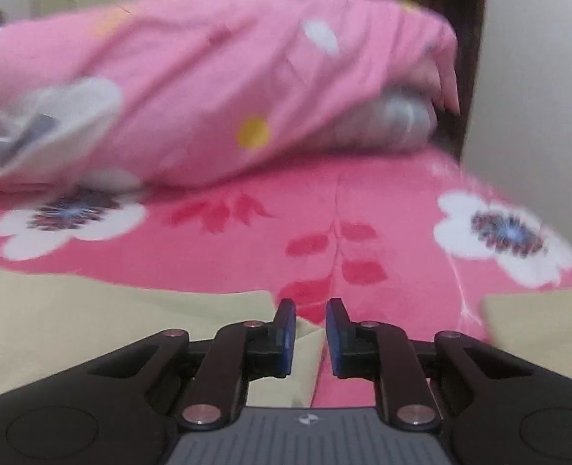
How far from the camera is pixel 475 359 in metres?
0.07

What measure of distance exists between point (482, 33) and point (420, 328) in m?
1.89

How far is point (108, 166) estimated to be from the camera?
44.2cm

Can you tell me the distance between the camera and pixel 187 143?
45.9 cm

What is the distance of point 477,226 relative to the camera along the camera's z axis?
0.45 meters

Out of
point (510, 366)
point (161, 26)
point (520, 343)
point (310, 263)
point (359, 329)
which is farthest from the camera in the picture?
point (161, 26)

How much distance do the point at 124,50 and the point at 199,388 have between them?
20.39 inches

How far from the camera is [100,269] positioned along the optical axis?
345mm

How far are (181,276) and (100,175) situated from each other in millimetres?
221

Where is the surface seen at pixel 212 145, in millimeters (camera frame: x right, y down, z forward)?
(-101, -119, 485)

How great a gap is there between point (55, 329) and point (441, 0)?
2838mm

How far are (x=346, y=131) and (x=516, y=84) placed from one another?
1222mm

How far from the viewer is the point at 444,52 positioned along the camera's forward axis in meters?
0.67

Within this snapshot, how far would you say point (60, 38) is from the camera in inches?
16.04

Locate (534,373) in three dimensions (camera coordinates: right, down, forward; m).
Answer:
(0.052, 0.031, 0.060)

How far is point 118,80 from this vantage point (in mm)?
421

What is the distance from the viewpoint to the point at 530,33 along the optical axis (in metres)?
1.12

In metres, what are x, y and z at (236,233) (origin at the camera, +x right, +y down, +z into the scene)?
(-0.056, 0.001, 0.416)

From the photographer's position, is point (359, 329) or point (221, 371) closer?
point (221, 371)

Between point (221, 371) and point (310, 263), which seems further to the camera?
point (310, 263)

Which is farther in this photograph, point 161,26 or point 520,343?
point 161,26

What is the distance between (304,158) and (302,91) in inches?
4.91

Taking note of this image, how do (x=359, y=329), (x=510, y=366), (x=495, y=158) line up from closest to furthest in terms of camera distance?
(x=510, y=366) → (x=359, y=329) → (x=495, y=158)
